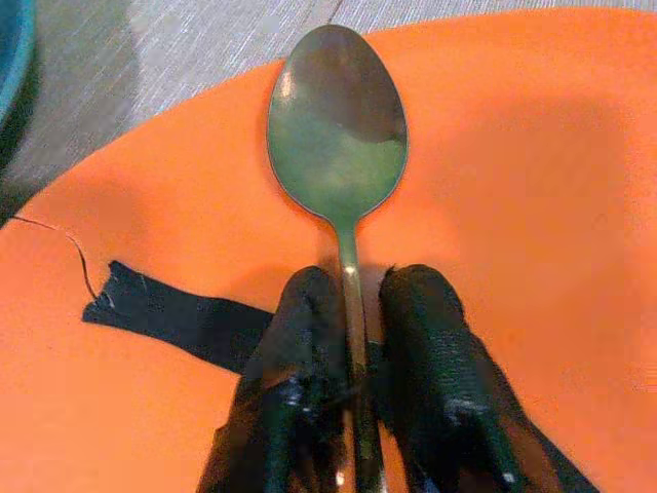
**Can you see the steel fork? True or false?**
false

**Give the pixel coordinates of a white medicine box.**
not found

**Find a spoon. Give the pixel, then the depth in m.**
(x=339, y=135), 0.110m

